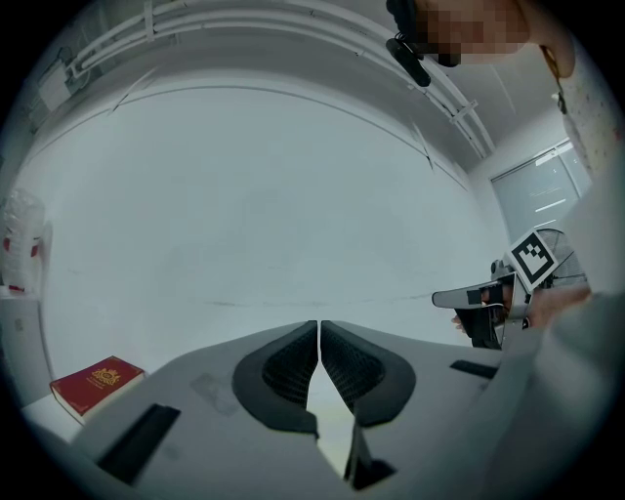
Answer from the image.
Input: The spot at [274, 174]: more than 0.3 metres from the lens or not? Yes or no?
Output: Yes
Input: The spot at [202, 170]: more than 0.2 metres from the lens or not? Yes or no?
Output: Yes
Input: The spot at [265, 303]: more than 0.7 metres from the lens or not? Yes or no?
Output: No
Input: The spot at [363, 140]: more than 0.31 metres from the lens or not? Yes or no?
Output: Yes
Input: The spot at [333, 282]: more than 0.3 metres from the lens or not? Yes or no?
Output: Yes
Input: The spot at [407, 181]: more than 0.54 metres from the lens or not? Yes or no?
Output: Yes
